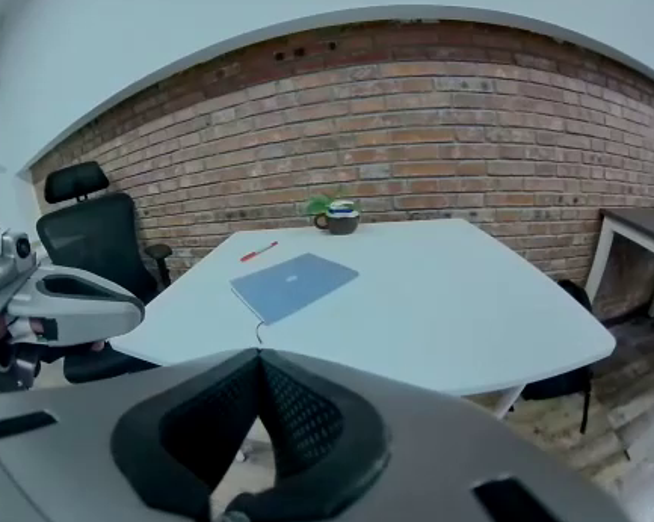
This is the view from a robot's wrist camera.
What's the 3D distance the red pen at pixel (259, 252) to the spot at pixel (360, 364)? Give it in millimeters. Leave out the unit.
427
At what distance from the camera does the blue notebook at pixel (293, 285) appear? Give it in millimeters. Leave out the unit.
440
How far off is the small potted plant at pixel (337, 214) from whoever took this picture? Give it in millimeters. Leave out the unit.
662
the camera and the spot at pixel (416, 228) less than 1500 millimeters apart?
yes
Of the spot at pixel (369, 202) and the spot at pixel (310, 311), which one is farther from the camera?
spot at pixel (369, 202)
